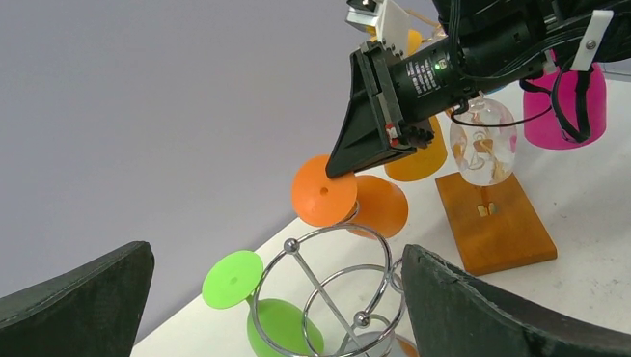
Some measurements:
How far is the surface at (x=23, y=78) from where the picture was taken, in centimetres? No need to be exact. 53 centimetres
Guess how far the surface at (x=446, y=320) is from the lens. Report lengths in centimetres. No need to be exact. 11 centimetres
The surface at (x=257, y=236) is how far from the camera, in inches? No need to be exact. 33 inches
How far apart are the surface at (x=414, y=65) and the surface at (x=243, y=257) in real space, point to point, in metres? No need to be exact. 0.27 metres
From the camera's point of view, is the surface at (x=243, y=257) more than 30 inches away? No
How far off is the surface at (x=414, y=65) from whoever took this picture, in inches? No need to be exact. 14 inches
